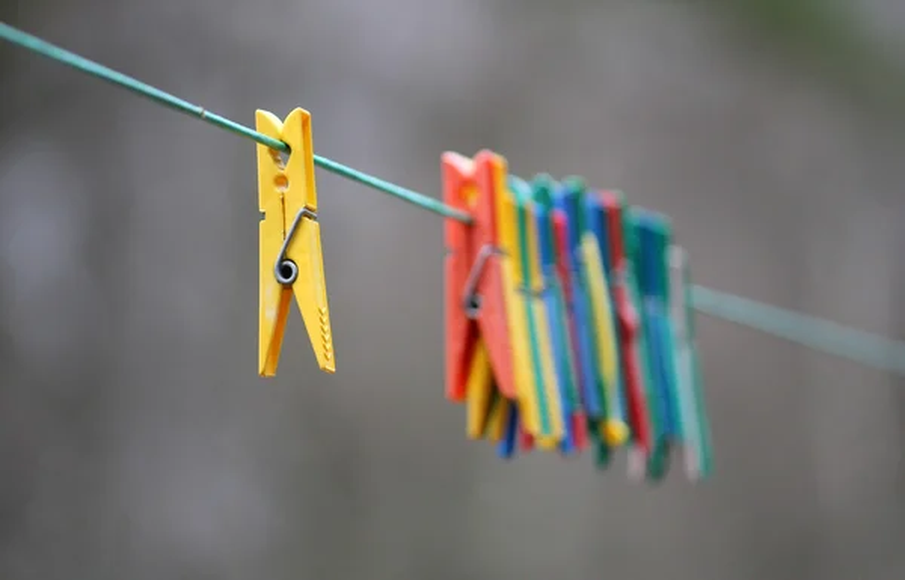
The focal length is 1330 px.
point-to-point distance the clothespin near (484, 286)–the red clothespin near (628, 321) (inches) = 2.3
point-to-point distance the yellow clothespin near (534, 315)–the point at (328, 410) (inches) = 7.0
point-to-point distance the plastic clothespin near (555, 308)–the teal clothespin near (646, 347) (inches) = 1.8
point-to-point distance the point at (362, 229)–the point at (305, 424) (inches) = 3.1
closest to lens, the teal clothespin near (646, 347) or the clothespin near (484, 286) = clothespin
camera range to the plastic clothespin near (555, 308) (inches) = 13.8
